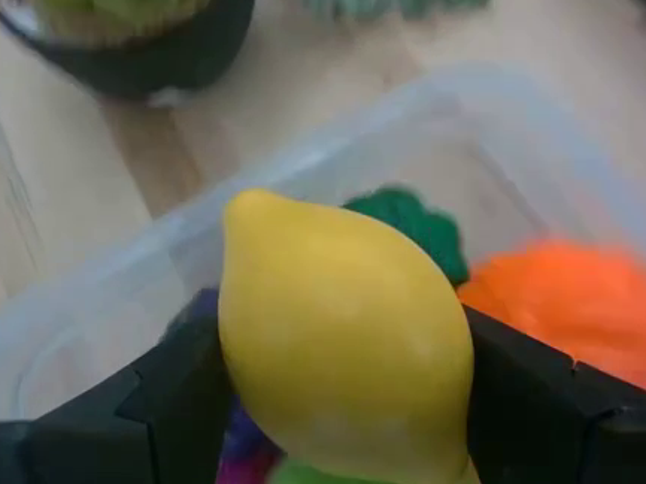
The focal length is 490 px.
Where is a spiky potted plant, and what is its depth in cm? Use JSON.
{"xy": [136, 24], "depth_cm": 15.2}
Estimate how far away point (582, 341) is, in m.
0.10
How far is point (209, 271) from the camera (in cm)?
19.0
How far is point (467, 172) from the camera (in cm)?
19.1
